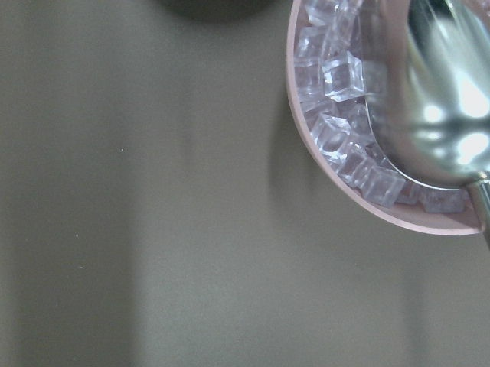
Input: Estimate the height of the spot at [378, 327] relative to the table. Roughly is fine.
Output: 0 mm
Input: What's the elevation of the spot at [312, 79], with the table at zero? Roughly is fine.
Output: 61 mm
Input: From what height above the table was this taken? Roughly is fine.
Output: 284 mm
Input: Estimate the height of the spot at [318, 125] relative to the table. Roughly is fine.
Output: 66 mm
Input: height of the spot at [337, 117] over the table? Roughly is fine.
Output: 63 mm
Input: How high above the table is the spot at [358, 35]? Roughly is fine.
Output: 55 mm
